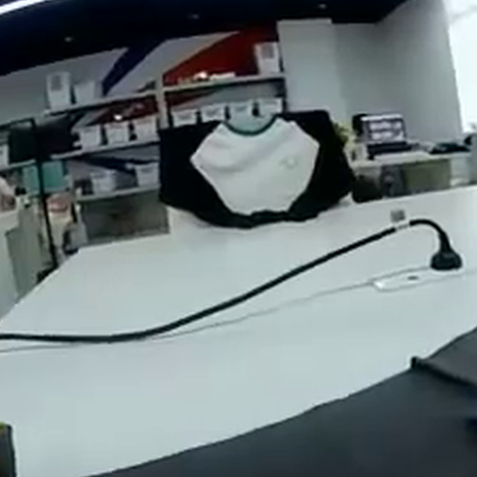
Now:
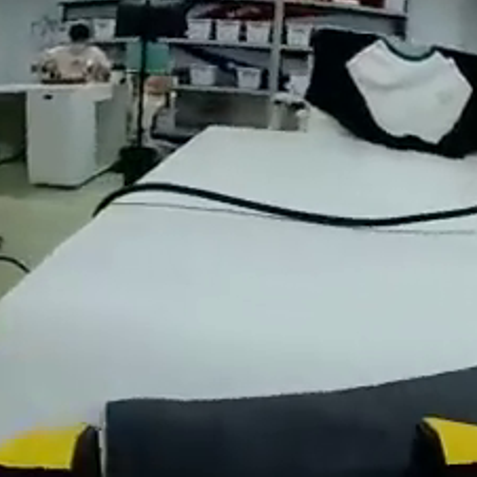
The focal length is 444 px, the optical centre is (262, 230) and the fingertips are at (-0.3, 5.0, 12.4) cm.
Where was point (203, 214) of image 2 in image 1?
[32, 354]
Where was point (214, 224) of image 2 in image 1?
[44, 361]
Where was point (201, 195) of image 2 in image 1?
[28, 338]
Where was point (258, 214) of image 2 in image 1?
[73, 345]
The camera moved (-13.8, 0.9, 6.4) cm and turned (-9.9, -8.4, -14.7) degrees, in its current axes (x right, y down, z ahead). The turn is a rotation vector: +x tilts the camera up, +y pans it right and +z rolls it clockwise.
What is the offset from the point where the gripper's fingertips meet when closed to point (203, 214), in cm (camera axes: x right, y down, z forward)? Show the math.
In image 1: (32, 354)
Lens distortion: too large to triangulate
Depth ≈ 35.2 cm
Right of the camera = (x - centre x) × depth / focal length = (203 - 262) × 35.2 / 444 = -4.7 cm
Down from the camera = (y - centre y) × depth / focal length = (214 - 230) × 35.2 / 444 = -1.3 cm
Offset = (right, down, depth) - fingertips = (-4.7, -1.3, 35.2) - (-0.3, 5.0, 12.4) = (-4.4, -6.3, 22.8) cm
Between the fingers? no
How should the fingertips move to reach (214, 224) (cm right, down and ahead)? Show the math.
In image 1: (44, 361)
Lens distortion: too large to triangulate
Depth ≈ 33.3 cm
Right of the camera = (x - centre x) × depth / focal length = (214 - 262) × 33.3 / 444 = -3.6 cm
Down from the camera = (y - centre y) × depth / focal length = (224 - 230) × 33.3 / 444 = -0.4 cm
Offset = (right, down, depth) - fingertips = (-3.6, -0.4, 33.3) - (-0.3, 5.0, 12.4) = (-3.3, -5.4, 20.9) cm
Between the fingers? no
